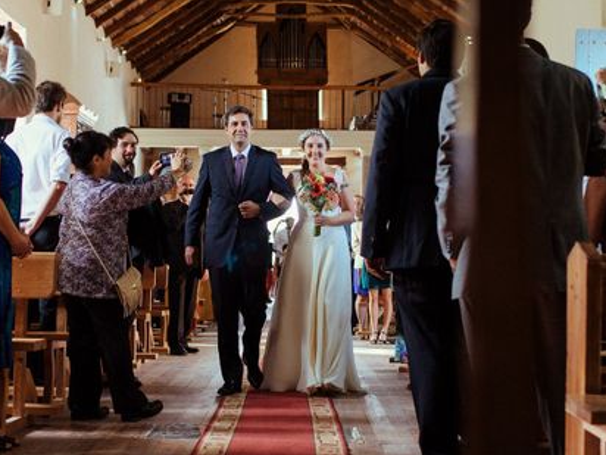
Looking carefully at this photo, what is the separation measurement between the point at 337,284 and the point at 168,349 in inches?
129

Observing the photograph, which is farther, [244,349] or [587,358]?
[244,349]

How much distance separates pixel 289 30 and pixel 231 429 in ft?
68.0

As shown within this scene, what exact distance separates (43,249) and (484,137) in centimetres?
489

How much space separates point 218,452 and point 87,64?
39.5 feet

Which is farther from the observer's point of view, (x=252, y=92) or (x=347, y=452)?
(x=252, y=92)

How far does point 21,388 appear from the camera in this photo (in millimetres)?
4199

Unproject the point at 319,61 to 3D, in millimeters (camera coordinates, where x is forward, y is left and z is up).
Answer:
(24353, -414, 4111)

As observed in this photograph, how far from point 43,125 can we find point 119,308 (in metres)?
1.09

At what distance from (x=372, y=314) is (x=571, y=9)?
3.79 meters

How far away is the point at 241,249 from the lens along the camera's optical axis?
18.0 ft

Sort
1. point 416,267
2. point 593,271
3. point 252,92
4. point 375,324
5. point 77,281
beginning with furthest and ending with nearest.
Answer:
1. point 252,92
2. point 375,324
3. point 77,281
4. point 416,267
5. point 593,271

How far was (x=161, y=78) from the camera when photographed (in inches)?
941

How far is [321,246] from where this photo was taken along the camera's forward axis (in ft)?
19.4

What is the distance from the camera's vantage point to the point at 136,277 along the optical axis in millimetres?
4554

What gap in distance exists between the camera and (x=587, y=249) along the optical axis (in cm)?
225

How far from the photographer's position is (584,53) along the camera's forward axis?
740 cm

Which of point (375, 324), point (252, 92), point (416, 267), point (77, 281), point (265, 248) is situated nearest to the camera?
point (416, 267)

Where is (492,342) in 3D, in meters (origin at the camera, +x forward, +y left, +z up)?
(0.48, -0.09, -0.06)

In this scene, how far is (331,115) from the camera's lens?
23.9 metres

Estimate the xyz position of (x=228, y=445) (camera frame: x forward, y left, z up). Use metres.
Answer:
(3.79, 0.29, -0.84)

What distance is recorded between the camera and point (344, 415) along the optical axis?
4715 millimetres
